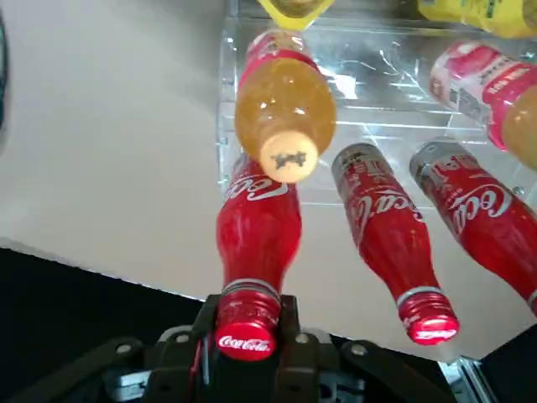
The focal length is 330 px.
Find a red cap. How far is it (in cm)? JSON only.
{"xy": [428, 316], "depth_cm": 17.3}
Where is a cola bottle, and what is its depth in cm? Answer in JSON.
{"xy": [491, 222], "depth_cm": 22.0}
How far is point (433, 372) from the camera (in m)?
0.838
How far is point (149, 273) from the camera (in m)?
0.640
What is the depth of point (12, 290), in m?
0.566
